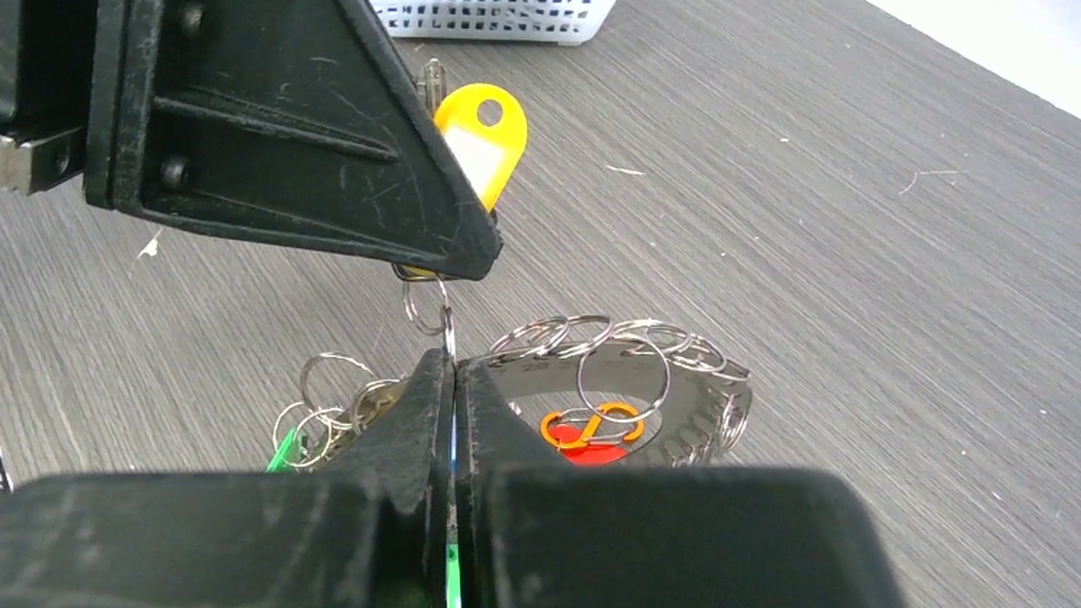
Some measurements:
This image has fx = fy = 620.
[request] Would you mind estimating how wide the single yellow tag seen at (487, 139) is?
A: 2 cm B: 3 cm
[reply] A
